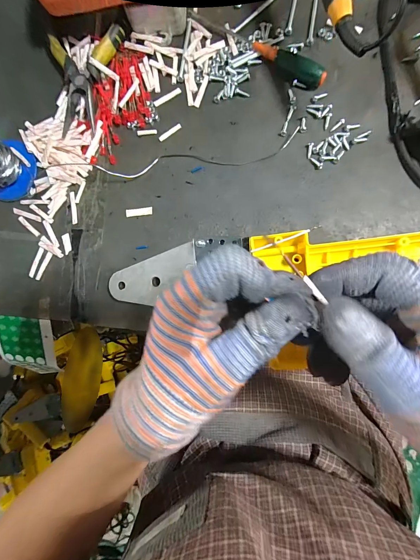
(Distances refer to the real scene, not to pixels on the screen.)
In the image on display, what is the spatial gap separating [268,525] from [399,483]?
0.224 metres

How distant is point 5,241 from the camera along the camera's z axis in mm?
303

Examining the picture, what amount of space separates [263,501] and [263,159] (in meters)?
0.288

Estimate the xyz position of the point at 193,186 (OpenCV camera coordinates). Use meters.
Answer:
(-0.016, -0.093, 0.276)

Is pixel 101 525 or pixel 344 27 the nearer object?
pixel 344 27

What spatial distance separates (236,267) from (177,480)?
0.281 m

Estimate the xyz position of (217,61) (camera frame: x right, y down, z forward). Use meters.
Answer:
(0.008, -0.218, 0.276)

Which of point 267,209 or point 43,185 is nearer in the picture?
point 267,209

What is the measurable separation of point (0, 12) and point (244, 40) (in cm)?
28.2

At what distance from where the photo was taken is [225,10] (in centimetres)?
27.8

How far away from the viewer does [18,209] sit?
0.982ft

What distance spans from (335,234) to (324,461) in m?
0.226

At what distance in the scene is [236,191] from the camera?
271mm

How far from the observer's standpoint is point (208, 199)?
0.273 m

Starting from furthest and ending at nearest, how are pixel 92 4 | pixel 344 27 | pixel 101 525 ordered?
pixel 92 4, pixel 101 525, pixel 344 27

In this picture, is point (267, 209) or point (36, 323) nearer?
point (267, 209)

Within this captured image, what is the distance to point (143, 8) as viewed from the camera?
26.0 centimetres

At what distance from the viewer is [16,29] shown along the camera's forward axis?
0.308 metres

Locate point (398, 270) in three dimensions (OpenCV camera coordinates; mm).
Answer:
(88, -4, 128)

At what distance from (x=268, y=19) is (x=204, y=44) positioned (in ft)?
0.219

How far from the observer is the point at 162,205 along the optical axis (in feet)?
0.912

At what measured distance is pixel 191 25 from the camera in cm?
27.9

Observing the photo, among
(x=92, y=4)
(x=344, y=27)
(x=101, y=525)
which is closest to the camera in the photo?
(x=344, y=27)
